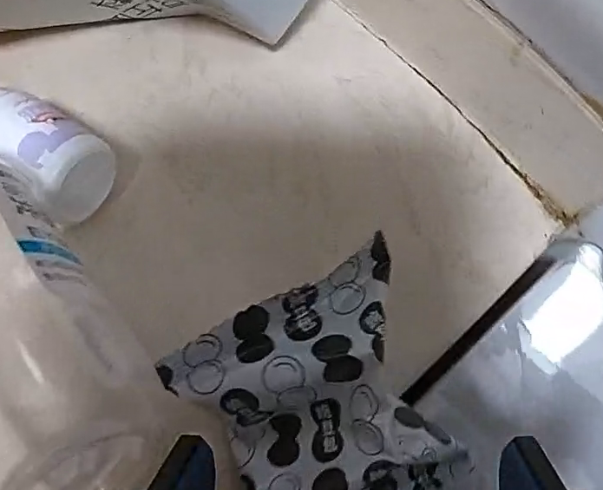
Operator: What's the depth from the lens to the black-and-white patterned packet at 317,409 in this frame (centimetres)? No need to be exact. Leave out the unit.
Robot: 11
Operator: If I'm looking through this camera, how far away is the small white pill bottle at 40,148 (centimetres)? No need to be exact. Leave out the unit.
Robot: 12
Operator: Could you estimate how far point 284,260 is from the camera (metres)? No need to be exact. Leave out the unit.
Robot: 0.14
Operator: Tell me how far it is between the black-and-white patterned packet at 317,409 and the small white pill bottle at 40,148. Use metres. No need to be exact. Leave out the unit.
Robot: 0.09
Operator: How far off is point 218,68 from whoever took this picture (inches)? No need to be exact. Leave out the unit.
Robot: 7
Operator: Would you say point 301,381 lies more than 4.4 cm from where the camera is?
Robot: Yes.
